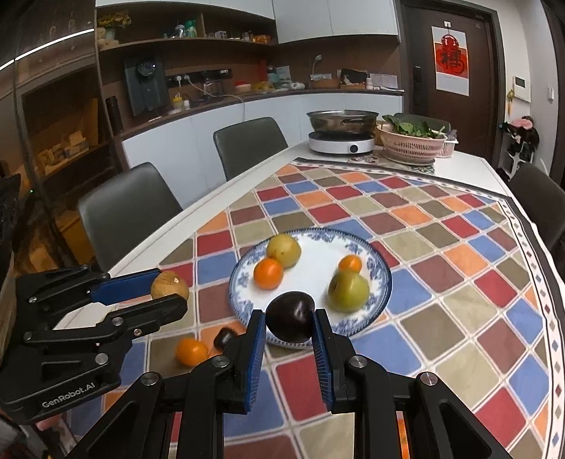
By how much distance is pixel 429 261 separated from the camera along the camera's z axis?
313 mm

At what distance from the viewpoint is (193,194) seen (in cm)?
117.4

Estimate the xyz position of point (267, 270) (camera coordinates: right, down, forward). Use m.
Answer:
(-0.019, 0.051, 0.297)

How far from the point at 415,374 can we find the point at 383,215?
0.313 metres

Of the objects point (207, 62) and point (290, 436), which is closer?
point (290, 436)

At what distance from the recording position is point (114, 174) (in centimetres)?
101.0

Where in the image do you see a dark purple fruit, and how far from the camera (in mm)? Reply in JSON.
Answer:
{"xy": [291, 316], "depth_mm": 108}

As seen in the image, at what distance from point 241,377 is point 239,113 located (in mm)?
1497

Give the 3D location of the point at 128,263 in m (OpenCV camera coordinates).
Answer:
(-0.318, 0.063, 0.414)

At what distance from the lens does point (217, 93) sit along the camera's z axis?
58.12 inches

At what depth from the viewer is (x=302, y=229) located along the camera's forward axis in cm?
40.3

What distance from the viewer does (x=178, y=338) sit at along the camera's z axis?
10.19 inches

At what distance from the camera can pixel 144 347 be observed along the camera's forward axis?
0.246 meters

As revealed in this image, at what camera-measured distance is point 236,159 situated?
36.10 inches

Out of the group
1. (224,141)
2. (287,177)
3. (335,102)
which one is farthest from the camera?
(335,102)

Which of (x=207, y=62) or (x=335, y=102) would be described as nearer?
(x=207, y=62)

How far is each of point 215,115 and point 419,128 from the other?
101.2 cm

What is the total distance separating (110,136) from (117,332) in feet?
3.580
